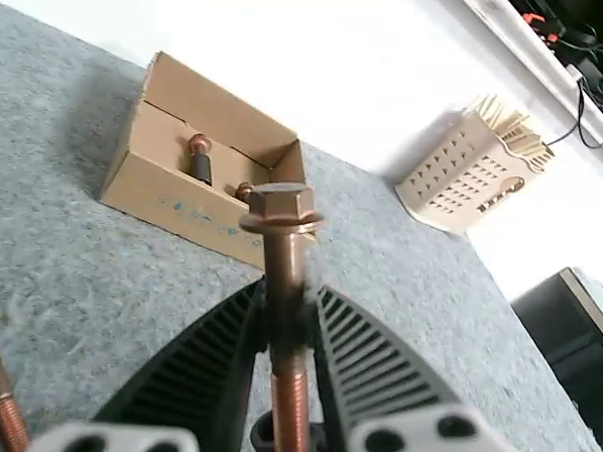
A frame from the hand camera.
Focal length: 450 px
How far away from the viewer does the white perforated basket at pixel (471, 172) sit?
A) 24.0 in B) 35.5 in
A
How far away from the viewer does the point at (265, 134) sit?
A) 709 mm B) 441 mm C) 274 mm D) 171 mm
B
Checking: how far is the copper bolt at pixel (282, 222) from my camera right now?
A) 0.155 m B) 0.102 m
B
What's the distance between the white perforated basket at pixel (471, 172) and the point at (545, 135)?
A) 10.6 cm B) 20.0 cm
B
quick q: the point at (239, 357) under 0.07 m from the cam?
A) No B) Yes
A
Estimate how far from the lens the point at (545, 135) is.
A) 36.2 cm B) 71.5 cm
B
